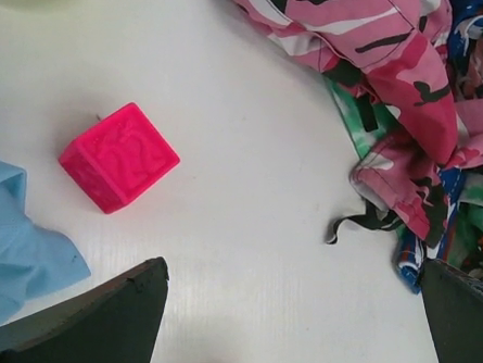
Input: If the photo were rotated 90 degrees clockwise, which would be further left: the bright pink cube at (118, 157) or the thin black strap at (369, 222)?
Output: The thin black strap.
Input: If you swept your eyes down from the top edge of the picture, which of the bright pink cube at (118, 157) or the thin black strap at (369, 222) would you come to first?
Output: The bright pink cube.
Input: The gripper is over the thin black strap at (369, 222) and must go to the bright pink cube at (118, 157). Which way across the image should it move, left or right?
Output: Left.
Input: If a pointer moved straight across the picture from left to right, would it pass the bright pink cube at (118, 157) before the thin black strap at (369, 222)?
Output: Yes.
